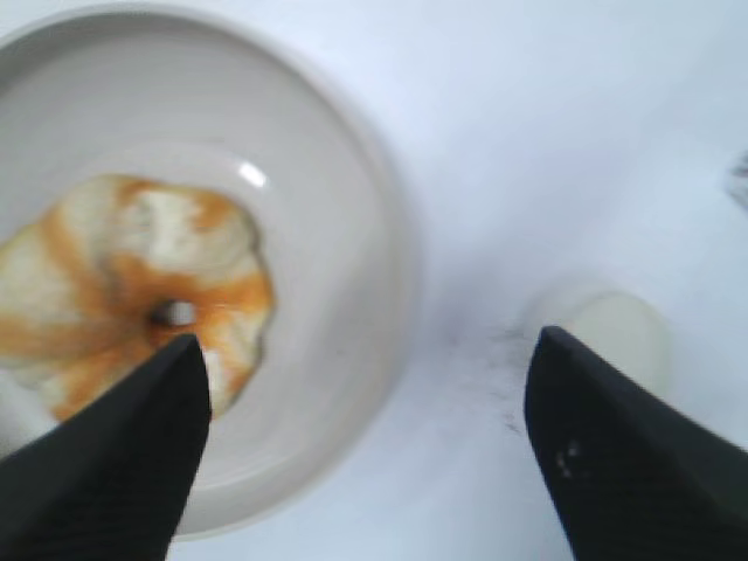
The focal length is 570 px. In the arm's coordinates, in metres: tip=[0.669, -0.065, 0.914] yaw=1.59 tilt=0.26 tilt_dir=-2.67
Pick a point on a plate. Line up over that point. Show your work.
Plate: pixel (364, 246)
Going straight down, the gripper lands at: (398, 270)
Gap right in the picture ≈ -0.014 m
Gap up in the picture ≈ 0.010 m
Picture right, in the arm's axes = (cos(yaw), sin(yaw)) = (cos(1.59), sin(1.59)) = (-0.019, 1.000)
Picture up, in the arm's axes = (-sin(yaw), cos(yaw)) = (-1.000, -0.019)
Move = gap right · picture right + gap up · picture up = -0.014 · (-0.019, 1.000) + 0.010 · (-1.000, -0.019) = (-0.010, -0.014) m
Target = tip + move = (0.669, -0.065) + (-0.010, -0.014) = (0.659, -0.079) m
Length of the move = √((-0.010)² + (-0.014)²) = 0.017 m
Already lined up (within 0.02 m)? 0.017 < 0.02, so yes
